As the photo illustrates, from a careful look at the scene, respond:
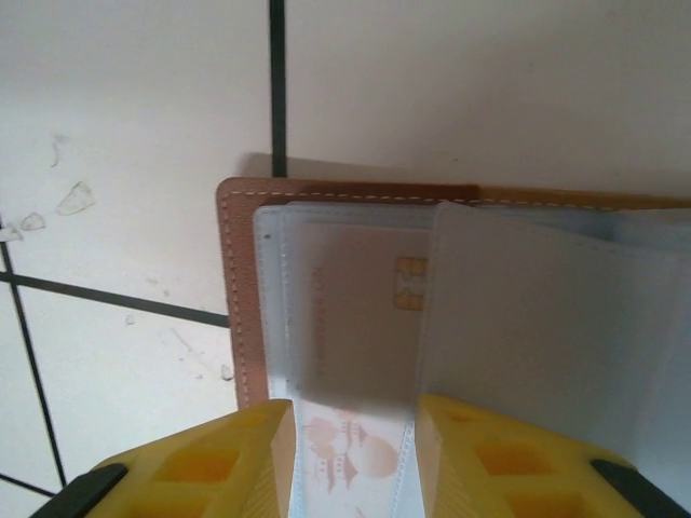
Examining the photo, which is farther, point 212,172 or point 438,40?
point 212,172

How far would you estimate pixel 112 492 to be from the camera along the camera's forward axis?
0.058 meters

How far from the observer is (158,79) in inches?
4.00

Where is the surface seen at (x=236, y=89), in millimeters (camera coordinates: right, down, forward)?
(-25, -40, 96)

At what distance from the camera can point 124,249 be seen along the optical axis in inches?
4.80

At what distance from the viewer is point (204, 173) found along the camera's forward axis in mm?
106

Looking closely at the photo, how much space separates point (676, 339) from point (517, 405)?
2.9cm

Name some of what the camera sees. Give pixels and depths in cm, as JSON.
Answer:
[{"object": "card holder", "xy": [232, 303], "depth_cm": 10.7}]

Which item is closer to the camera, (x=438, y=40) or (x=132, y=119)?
(x=438, y=40)

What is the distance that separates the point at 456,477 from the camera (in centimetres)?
6.1

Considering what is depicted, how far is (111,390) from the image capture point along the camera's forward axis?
0.473 feet

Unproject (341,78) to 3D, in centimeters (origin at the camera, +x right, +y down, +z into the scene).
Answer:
(-0.1, -3.9, 8.9)

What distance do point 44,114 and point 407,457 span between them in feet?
0.428

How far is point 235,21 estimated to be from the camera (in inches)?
3.60

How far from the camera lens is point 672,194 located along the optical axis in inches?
3.03

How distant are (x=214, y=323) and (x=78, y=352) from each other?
60 millimetres

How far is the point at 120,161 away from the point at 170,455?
0.263ft
